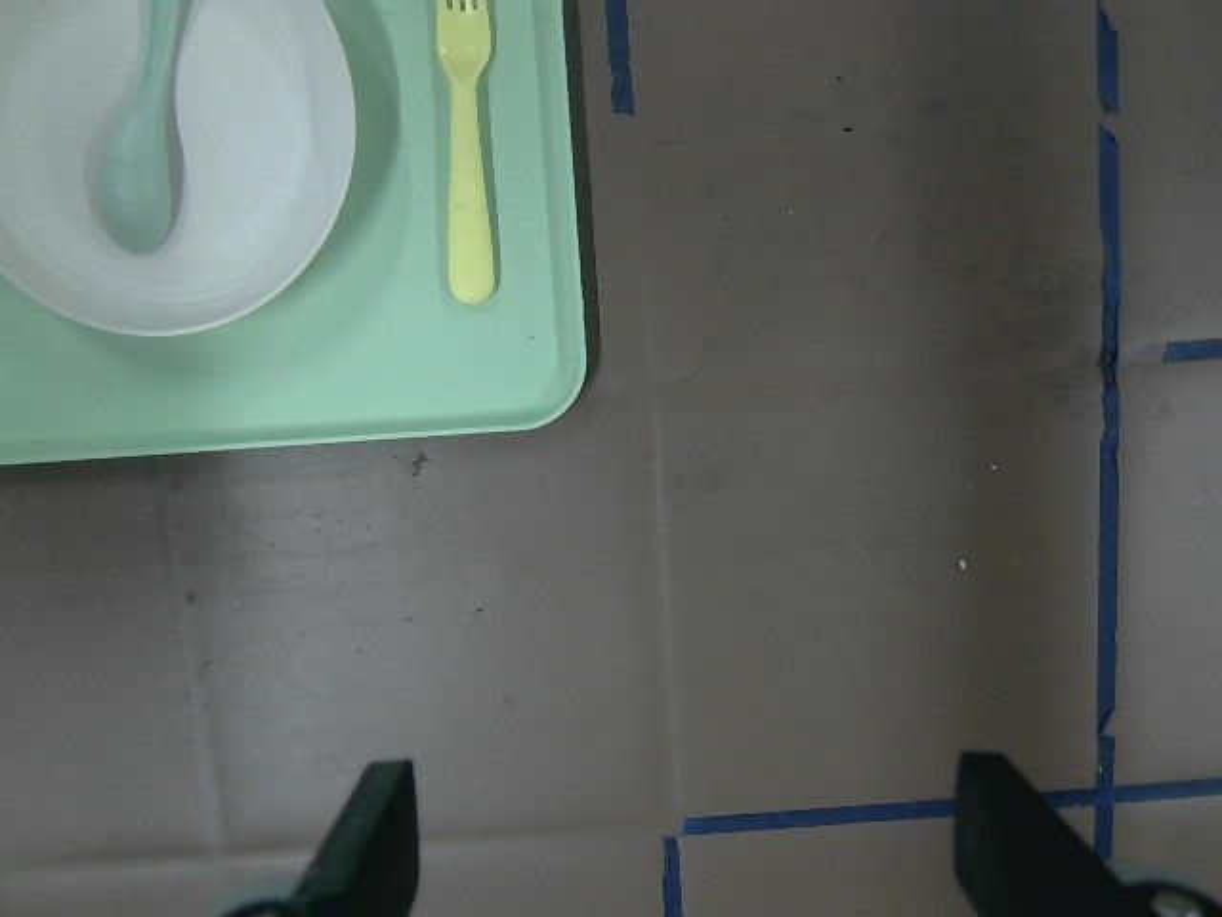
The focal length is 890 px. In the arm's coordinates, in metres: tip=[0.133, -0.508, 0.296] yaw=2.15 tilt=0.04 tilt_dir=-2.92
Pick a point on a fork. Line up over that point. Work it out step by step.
Fork: pixel (472, 46)
Where the gripper would land: (636, 533)
Error right in the picture: about -0.073 m
Error up in the picture: about 0.235 m
Picture right, in the arm's axes = (cos(yaw), sin(yaw)) = (cos(2.15), sin(2.15)) = (-0.547, 0.837)
Picture up, in the arm's axes = (-sin(yaw), cos(yaw)) = (-0.837, -0.547)
Move = error right * picture right + error up * picture up = -0.073 * (-0.547, 0.837) + 0.235 * (-0.837, -0.547) = (-0.157, -0.190) m
Goal = tip + move = (0.133, -0.508) + (-0.157, -0.190) = (-0.024, -0.698) m
Distance to move = sqrt((-0.157)^2 + (-0.190)^2) = 0.246 m
Already lined up (within 0.02 m)? 0.246 >= 0.02, so no
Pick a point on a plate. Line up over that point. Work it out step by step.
Plate: pixel (264, 85)
Where the gripper would land: (636, 533)
Error right in the picture: about -0.173 m
Error up in the picture: about 0.220 m
Picture right, in the arm's axes = (cos(yaw), sin(yaw)) = (cos(2.15), sin(2.15)) = (-0.547, 0.837)
Picture up, in the arm's axes = (-sin(yaw), cos(yaw)) = (-0.837, -0.547)
Move = error right * picture right + error up * picture up = -0.173 * (-0.547, 0.837) + 0.220 * (-0.837, -0.547) = (-0.090, -0.265) m
Goal = tip + move = (0.133, -0.508) + (-0.090, -0.265) = (0.043, -0.773) m
Distance to move = sqrt((-0.090)^2 + (-0.265)^2) = 0.280 m
Already lined up (within 0.02 m)? 0.280 >= 0.02, so no
